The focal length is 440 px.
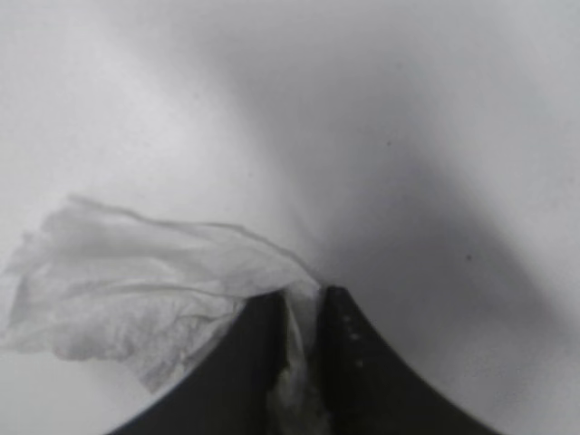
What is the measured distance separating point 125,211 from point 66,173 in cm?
1.7

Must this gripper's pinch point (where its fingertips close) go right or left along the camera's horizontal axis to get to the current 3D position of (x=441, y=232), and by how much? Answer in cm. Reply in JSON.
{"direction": "right", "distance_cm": 4.0}

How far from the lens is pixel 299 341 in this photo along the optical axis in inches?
4.96

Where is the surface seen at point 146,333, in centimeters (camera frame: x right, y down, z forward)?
(-3.9, 3.6, 12.3)

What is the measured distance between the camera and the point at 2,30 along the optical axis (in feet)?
0.34

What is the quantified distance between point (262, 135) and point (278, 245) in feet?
0.10

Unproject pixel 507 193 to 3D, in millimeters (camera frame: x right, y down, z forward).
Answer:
(61, -3, 127)

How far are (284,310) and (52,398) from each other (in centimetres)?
7.3

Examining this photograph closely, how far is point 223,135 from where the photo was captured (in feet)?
0.38

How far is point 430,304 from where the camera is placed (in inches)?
5.11

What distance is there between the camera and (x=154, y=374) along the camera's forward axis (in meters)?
0.12

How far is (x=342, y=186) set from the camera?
12.2cm

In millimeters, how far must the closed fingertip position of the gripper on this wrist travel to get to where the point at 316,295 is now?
12

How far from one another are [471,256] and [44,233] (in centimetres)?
11.7

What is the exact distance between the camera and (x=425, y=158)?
4.80 inches

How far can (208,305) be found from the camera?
0.405 feet

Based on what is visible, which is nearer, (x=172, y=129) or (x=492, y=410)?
(x=172, y=129)

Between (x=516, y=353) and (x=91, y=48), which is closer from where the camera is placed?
(x=91, y=48)

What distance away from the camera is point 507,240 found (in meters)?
0.13

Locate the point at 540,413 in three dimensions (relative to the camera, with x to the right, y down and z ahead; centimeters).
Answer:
(8.0, 6.8, 14.4)

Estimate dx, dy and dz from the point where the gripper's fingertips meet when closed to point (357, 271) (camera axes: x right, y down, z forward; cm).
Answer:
(1.6, -1.6, 0.6)

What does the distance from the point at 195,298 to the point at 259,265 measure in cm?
2.0

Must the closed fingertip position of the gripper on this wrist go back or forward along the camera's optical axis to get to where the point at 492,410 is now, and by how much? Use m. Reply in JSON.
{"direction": "forward", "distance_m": 0.022}

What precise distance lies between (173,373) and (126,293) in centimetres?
2.6

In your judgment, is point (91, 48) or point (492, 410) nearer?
point (91, 48)
